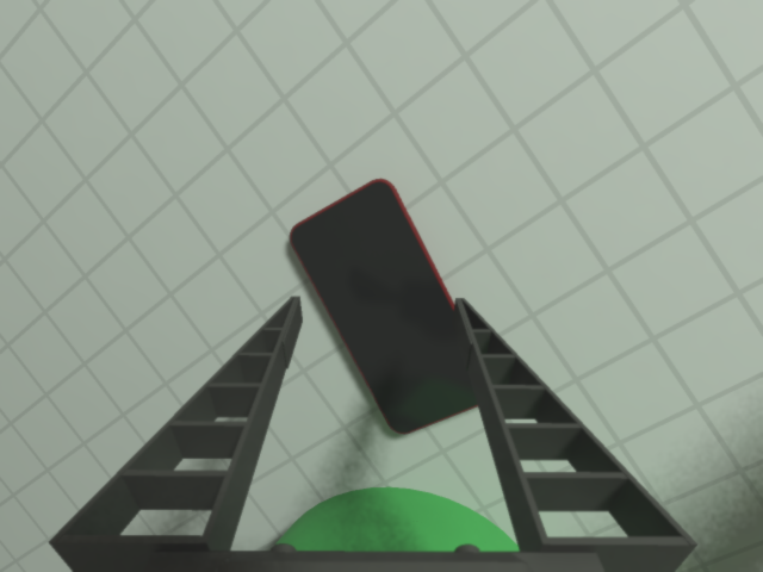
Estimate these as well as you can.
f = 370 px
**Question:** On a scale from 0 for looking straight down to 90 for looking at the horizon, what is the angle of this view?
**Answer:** roughly 13 deg

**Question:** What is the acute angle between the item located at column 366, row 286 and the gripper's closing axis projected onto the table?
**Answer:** roughly 61 deg

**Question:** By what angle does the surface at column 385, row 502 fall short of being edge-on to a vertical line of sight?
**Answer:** roughly 12 deg

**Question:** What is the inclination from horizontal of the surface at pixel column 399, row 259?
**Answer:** roughly 0 deg

